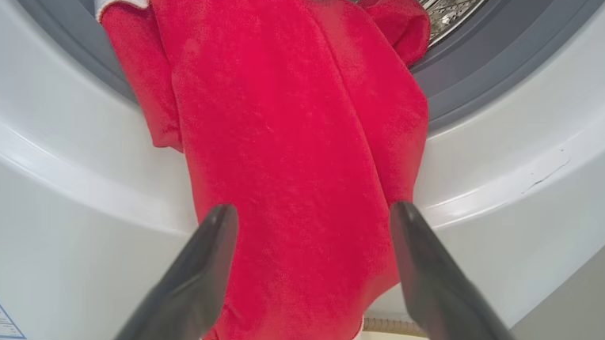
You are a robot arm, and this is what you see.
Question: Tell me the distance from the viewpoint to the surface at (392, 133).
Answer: 21.5cm

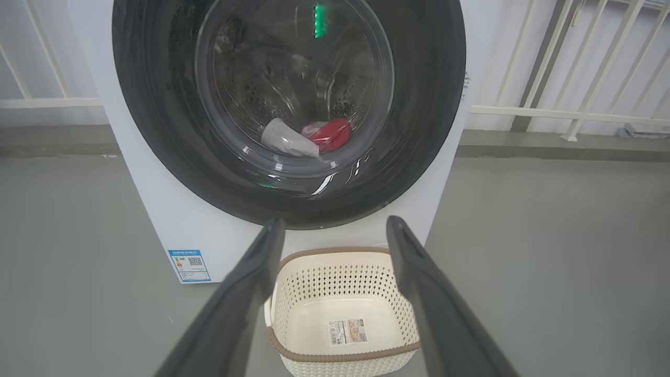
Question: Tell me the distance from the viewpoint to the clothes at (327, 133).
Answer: 51.6cm

